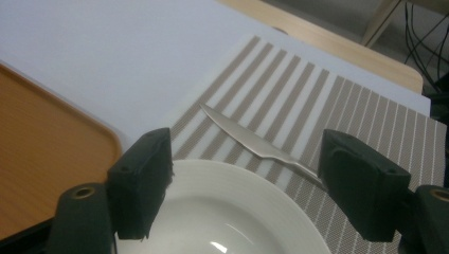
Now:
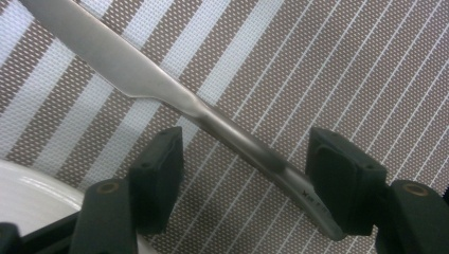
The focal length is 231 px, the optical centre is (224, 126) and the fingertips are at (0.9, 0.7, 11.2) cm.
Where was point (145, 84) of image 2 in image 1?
[267, 151]
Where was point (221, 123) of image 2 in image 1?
[303, 168]
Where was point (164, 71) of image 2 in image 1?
[274, 146]
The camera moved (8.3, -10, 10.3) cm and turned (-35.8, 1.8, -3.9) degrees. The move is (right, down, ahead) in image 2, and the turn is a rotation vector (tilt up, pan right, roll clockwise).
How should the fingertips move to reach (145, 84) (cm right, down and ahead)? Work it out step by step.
Match in image 1: (267, 151)
Lens distortion: small
Without the rotation = (267, 151) rotated by (35.8, -1.8, 3.9) degrees = (268, -2)
Parallax in x = 268 − 145 = 123 px
Pixels from centre = 268 − 224 = 44 px
Depth = (focal length × move right − pixels from centre × move ahead) / parallax = (231 × 8.3 − 44 × 10.3) / 123 = (1917.3 − 453.2) / 123 = 1464.1 / 123 = 11.9 cm
Right of the camera = (x − centre x) × depth / focal length = (145 − 224) × 11.9 / 231 = -4.1 cm
Down from the camera = (y − centre y) × depth / focal length = (84 − 126) × 11.9 / 231 = -2.2 cm
From the fingertips = (right, down, depth) − fingertips = (-4.1, -2.2, 11.9) − (0.9, 0.7, 11.2) = (-5.0, -2.9, 0.7) cm
Would the fingertips close on that exact spot? no
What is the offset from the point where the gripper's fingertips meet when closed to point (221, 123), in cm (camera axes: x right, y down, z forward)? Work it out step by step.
Match in image 1: (303, 168)
Lens distortion: small
Without the rotation = (303, 168) rotated by (35.8, -1.8, 3.9) degrees = (303, 22)
Parallax in y = 22 − 123 = -101 px
Pixels from centre = 22 − 126 = -104 px
Depth = (focal length × move down − pixels from centre × move ahead) / parallax = (231 × (-10) − (-104) × 10.3) / (-101) = (-2310 − (-1071.2)) / (-101) = -1238.8 / (-101) = 12.3 cm
Right of the camera = (x − centre x) × depth / focal length = (221 − 224) × 12.3 / 231 = -0.2 cm
Down from the camera = (y − centre y) × depth / focal length = (123 − 126) × 12.3 / 231 = -0.2 cm
From the fingertips = (right, down, depth) − fingertips = (-0.2, -0.2, 12.3) − (0.9, 0.7, 11.2) = (-1.1, -0.9, 1.1) cm
Would the fingertips close on that exact spot? maybe
